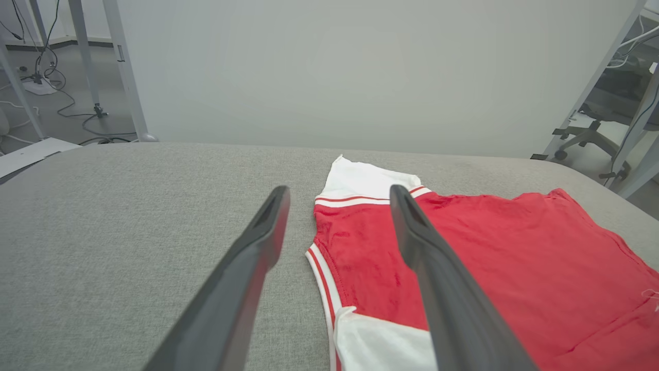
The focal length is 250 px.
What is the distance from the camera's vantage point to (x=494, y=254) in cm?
27.0

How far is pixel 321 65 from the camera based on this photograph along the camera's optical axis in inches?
21.41

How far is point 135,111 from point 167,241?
49.4 cm

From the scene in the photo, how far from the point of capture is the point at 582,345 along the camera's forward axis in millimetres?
195

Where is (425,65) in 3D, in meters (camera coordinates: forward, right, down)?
(0.562, 0.218, -0.255)

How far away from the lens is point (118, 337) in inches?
6.34

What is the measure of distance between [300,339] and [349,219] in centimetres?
13.1

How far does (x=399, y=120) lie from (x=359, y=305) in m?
0.52

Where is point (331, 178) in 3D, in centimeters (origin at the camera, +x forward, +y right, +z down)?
(34.2, 0.4, 0.0)

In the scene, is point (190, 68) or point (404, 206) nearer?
point (404, 206)

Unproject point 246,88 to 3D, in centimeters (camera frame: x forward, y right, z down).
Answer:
(55.7, -18.2, -19.9)

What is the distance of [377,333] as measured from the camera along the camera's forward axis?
176 mm

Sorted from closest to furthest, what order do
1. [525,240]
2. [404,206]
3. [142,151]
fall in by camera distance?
[404,206], [525,240], [142,151]

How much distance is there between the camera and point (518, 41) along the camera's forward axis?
55.0 cm

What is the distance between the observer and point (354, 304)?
203 millimetres

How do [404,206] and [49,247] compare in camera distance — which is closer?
[404,206]

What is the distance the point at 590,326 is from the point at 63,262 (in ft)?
1.52

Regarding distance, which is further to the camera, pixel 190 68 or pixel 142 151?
pixel 190 68

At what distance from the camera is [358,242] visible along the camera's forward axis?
255 millimetres

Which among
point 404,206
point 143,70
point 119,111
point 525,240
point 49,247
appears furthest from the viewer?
point 119,111

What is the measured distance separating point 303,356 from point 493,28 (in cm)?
68.7

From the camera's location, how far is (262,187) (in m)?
0.31

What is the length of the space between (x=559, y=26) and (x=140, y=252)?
86.4 centimetres
